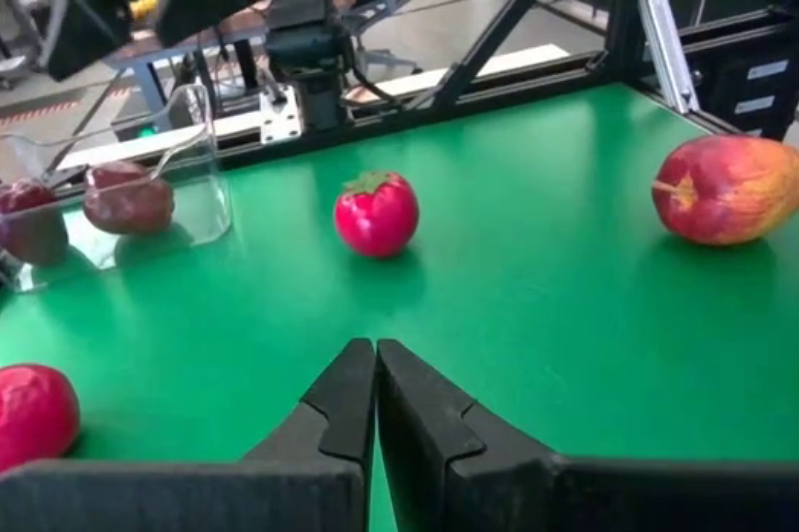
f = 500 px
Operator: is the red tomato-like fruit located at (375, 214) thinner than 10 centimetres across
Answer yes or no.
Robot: yes
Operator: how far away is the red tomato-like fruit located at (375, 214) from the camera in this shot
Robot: approx. 37.4 centimetres
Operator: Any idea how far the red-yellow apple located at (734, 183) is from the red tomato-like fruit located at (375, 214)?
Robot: approx. 22.9 centimetres
